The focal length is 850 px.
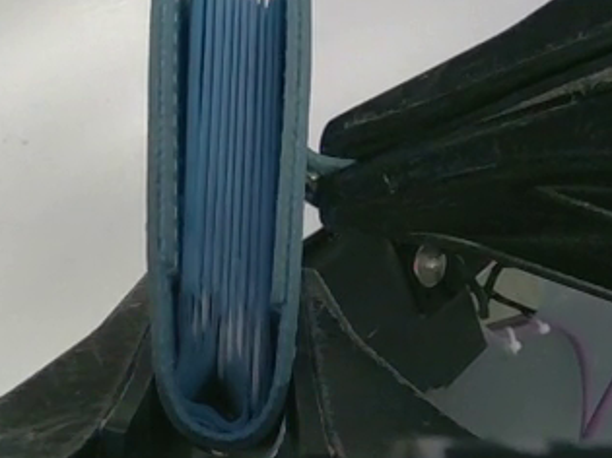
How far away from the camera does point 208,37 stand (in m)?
0.109

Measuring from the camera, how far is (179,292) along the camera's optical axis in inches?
4.02

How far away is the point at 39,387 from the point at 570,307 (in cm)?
65.2

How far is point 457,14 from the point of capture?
0.586m

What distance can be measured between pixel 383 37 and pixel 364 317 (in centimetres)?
18.0

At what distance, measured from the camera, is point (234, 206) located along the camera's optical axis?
0.340 feet

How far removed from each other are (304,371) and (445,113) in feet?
0.205

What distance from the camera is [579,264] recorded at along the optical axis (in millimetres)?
156

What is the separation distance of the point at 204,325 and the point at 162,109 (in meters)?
0.027

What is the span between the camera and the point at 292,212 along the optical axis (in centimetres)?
10.5

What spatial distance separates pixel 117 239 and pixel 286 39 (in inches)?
13.28

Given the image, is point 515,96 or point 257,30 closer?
point 257,30

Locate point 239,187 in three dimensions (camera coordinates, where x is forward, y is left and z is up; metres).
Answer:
(0.105, 0.008, 0.005)

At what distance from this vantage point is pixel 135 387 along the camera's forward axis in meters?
0.090

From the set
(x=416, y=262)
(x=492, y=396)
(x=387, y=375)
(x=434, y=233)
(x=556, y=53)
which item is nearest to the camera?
(x=387, y=375)

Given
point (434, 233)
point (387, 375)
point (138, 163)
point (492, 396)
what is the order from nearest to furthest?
point (387, 375), point (434, 233), point (138, 163), point (492, 396)

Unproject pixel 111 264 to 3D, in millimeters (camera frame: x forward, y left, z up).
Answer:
(431, 100, -18)

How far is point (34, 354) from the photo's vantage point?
0.407 m

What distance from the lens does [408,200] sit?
0.142 m

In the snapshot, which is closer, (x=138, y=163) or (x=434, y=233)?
(x=434, y=233)

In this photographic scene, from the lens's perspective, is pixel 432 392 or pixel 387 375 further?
pixel 432 392

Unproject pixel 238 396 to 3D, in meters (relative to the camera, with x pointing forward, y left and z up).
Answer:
(0.100, 0.008, -0.020)
